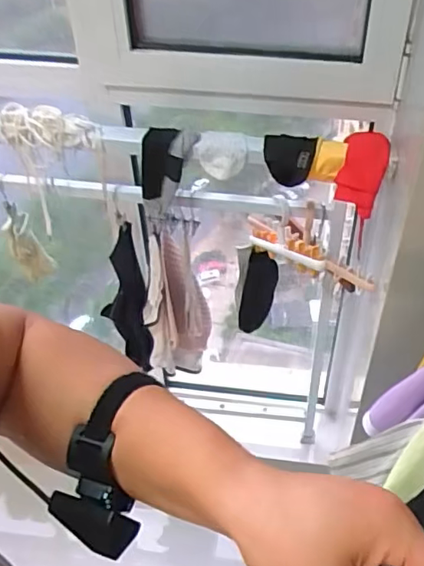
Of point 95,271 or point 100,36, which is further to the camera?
point 95,271

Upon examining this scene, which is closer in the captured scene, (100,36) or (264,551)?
(264,551)

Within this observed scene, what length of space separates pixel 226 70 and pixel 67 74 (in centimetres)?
31.5

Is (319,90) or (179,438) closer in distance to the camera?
(179,438)

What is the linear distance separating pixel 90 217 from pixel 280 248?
409mm

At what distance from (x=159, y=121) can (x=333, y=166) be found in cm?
37.4

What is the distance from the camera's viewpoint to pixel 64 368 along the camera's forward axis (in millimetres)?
419

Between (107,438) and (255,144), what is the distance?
69.5 centimetres

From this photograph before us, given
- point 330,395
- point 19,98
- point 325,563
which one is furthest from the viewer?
point 330,395

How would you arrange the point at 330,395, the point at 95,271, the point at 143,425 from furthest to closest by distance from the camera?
1. the point at 330,395
2. the point at 95,271
3. the point at 143,425

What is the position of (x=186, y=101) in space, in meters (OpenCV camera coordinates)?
(-0.047, -0.348, 1.053)

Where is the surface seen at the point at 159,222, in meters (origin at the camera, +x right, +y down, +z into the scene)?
(-0.110, -0.128, 1.156)

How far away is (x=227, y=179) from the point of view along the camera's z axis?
3.242 ft

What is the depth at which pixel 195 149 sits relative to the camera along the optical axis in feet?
3.173

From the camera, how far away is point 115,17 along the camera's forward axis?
0.994m

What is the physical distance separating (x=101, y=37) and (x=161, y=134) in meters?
0.212

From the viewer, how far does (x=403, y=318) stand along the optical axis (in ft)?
2.915

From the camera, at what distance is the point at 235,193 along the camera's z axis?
1.058m

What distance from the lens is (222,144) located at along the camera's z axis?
0.975 m

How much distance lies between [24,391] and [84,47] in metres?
0.812

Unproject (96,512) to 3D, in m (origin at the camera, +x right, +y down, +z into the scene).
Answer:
(-0.082, 0.164, 0.392)

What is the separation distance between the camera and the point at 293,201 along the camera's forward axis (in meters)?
1.029

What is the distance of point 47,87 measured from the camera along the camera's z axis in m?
1.101
